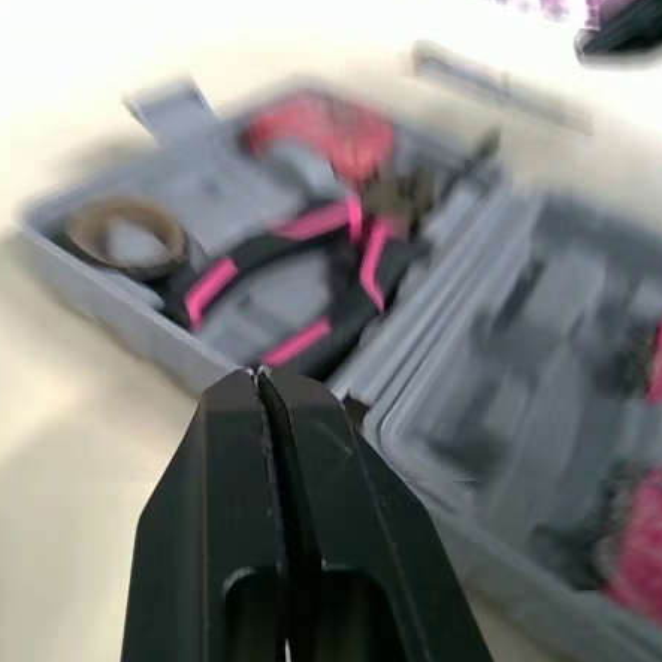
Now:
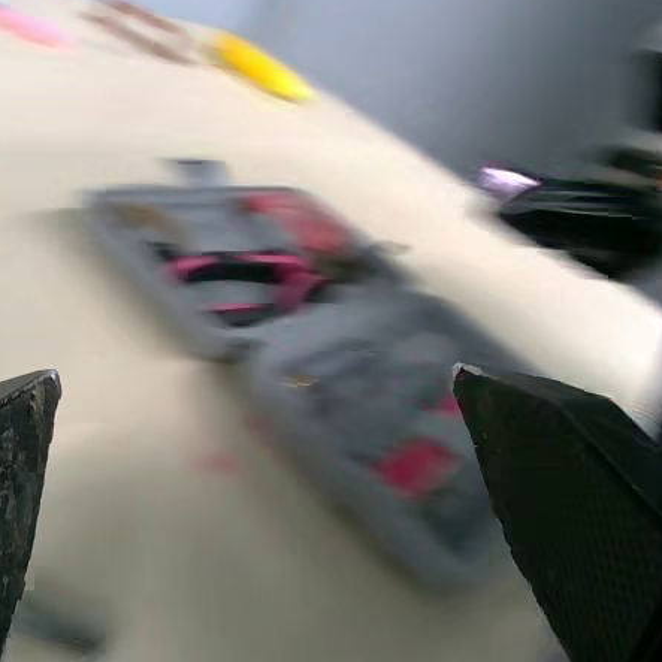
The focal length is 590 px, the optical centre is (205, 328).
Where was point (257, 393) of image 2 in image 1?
hidden
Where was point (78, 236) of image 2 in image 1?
[20, 300]
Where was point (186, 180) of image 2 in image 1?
[151, 128]
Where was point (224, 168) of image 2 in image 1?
[197, 80]
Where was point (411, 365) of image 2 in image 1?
[565, 325]
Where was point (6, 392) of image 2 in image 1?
on the gripper
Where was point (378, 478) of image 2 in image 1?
[647, 621]
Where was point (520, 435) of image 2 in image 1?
on the gripper
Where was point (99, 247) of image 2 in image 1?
[57, 306]
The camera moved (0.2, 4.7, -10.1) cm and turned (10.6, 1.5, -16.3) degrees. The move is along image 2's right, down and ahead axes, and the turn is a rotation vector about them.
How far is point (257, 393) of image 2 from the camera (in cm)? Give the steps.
Same point in image 1: hidden, so can't triangulate
Depth: about 22.6 cm
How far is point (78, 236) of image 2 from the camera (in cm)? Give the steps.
Same point in image 1: (20, 300)
Lens distortion: small
With the camera's turn undone = (20, 300) rotated by (-10.6, -1.5, 16.3) degrees = (3, 355)
Disparity in y = 355 - 236 = 119 px
Pixels from centre = 355 - 328 = 27 px
Depth = (focal length * move down - pixels from centre * move ahead) / disparity = (590 * 4.7 - 27 * (-10.1)) / 119 = (2773 - (-272.7)) / 119 = 3045.7 / 119 = 25.6 cm
